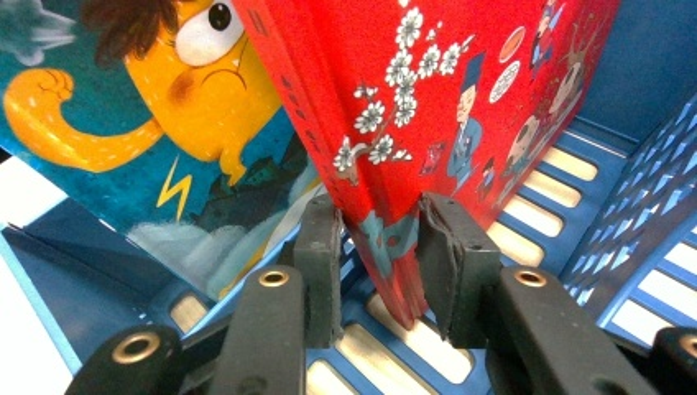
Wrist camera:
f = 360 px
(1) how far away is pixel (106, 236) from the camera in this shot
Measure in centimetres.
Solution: Approx. 15.8 centimetres.
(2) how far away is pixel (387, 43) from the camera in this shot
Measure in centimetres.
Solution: Approx. 6.3 centimetres.
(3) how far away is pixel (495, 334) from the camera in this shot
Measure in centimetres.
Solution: Approx. 7.0 centimetres.
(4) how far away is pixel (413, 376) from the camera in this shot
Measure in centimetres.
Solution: Approx. 16.7 centimetres.
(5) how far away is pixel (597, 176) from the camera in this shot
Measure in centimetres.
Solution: Approx. 21.2 centimetres.
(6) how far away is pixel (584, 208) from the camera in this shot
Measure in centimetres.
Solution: Approx. 20.2 centimetres.
